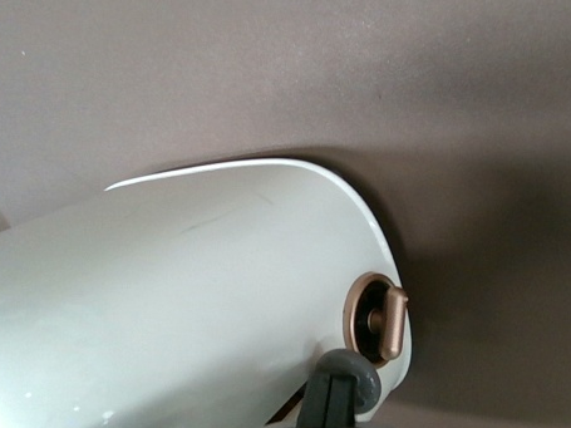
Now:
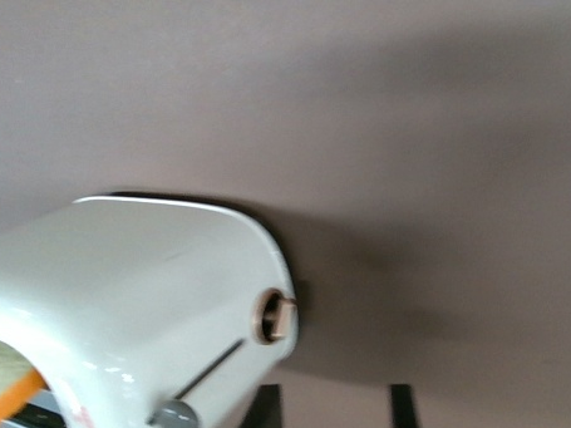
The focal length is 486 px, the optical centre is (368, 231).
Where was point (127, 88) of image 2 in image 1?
[149, 17]
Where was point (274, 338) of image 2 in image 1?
[383, 354]
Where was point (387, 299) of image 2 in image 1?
[568, 276]
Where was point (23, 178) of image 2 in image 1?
[63, 178]
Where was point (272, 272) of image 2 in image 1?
[371, 248]
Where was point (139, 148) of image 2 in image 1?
[175, 103]
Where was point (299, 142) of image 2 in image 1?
[395, 24]
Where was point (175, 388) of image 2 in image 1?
out of view
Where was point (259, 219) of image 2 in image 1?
[340, 171]
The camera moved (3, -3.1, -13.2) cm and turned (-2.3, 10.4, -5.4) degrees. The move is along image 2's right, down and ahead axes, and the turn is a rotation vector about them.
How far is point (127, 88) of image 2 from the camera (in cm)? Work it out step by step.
In image 1: (149, 17)
Lens distortion: small
Corrected for the turn = (149, 17) rotated by (2.3, -10.4, 5.4) degrees = (52, -58)
Parallax in y = -58 − 88 = -146 px
Pixels from centre = -58 − 231 = -289 px
Depth = (focal length × move down − pixels from centre × move ahead) ÷ parallax = (486 × (-3.1) − (-289) × (-13.2)) ÷ (-146) = (-1506.6 − 3814.8) ÷ (-146) = -5321.4 ÷ (-146) = 36.4 cm
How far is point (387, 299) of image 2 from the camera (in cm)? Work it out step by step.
In image 1: (568, 276)
Lens distortion: small
Corrected for the turn = (568, 276) rotated by (2.3, -10.4, 5.4) degrees = (467, 268)
Parallax in x = 467 − 387 = 80 px
Pixels from centre = 467 − 368 = 99 px
Depth = (focal length × move right − pixels from centre × move ahead) ÷ parallax = (486 × 3 − 99 × (-13.2)) ÷ 80 = (1458 − (-1306.8)) ÷ 80 = 2764.8 ÷ 80 = 34.6 cm
